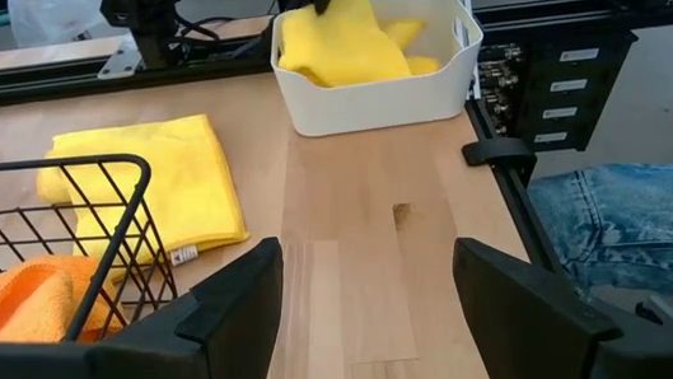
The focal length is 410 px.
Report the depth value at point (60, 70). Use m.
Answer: 0.577 m
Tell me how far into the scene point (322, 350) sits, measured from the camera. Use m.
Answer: 0.280 m
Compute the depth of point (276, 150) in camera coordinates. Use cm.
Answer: 42.6 cm
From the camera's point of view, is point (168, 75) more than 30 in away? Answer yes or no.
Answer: No
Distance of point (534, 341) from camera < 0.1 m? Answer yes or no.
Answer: Yes
